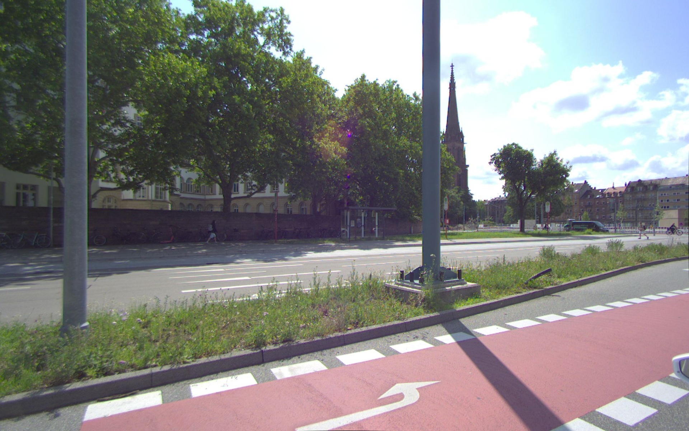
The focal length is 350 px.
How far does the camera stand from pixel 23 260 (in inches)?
579

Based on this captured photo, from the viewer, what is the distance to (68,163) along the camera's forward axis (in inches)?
143

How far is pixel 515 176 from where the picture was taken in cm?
4354

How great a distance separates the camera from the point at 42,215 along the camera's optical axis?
19.9 m

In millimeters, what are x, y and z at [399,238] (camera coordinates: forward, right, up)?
(27551, 4092, -1527)

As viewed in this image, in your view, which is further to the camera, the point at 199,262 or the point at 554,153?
the point at 554,153

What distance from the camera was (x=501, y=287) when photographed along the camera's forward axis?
6.84 m

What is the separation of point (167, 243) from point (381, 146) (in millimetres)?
23287

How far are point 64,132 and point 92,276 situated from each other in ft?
28.0

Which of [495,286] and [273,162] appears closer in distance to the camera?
[495,286]

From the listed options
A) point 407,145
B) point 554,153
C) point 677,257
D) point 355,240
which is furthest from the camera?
point 554,153

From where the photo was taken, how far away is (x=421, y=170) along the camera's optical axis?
640cm

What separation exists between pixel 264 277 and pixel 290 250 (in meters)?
10.5

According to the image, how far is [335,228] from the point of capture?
37.9 meters

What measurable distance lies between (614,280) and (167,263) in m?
15.3

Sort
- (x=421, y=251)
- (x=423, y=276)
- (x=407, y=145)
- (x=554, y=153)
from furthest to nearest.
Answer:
(x=554, y=153) > (x=407, y=145) > (x=421, y=251) > (x=423, y=276)

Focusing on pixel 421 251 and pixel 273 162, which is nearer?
pixel 421 251

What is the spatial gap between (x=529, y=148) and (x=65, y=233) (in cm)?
4810

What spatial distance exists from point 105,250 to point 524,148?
4290 centimetres

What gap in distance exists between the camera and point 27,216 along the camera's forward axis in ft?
63.9

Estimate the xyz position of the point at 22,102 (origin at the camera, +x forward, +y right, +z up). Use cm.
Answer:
(1499, -1377, 471)

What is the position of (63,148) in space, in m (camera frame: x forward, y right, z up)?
(3.63, -2.91, 0.68)

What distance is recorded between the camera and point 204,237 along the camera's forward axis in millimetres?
23656
